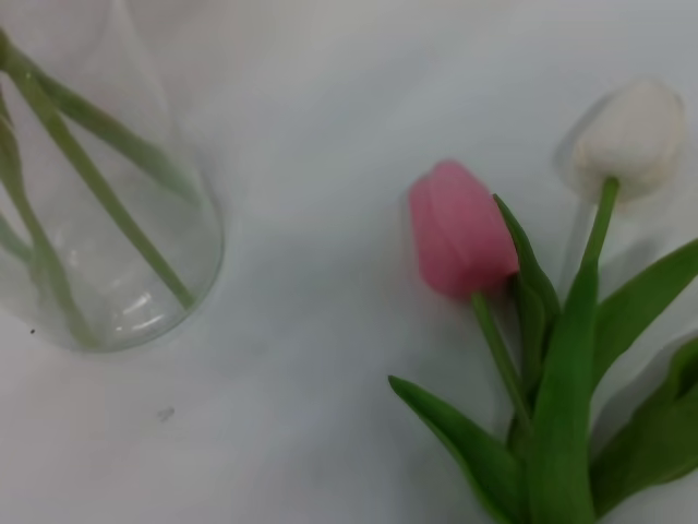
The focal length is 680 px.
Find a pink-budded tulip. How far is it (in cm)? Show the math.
Position in the image: (466, 251)
Opposite edges: (416, 245), (499, 211)
Span in pixels = √((499 − 416)² + (245 − 211)²) = 90 px
True span ≈ 3.1 cm
Distance = focal length × true span ÷ span in pixels = 680 × 3.1 ÷ 90 = 23.4 cm
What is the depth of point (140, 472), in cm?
23.4
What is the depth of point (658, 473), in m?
0.21
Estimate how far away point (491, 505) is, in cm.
21.3
